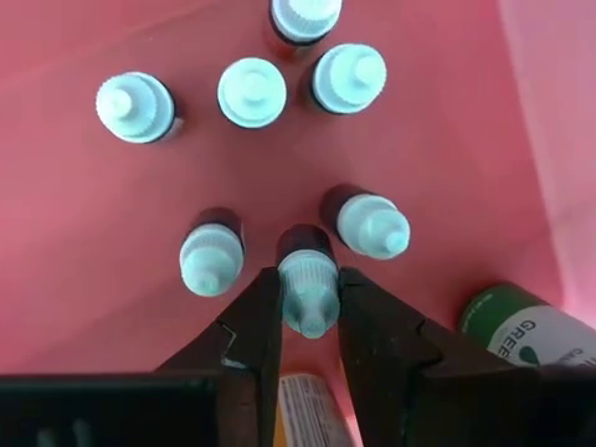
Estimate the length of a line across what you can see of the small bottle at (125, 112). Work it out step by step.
Real span: about 1.8 cm
Edge pixels: (101, 121), (171, 97)
Span in pixels = sqrt((171 - 101)^2 + (121 - 97)^2) = 74 px
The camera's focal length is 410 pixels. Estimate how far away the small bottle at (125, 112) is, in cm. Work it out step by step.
Distance from the camera = focal length * real span / span in pixels = 410 * 1.8 / 74 = 10.0 cm
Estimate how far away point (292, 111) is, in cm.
13.9
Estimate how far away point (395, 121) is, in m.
0.144
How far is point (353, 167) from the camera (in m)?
0.146
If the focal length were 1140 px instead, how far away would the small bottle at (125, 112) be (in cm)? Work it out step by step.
Distance from the camera = focal length * real span / span in pixels = 1140 * 1.8 / 74 = 27.7 cm
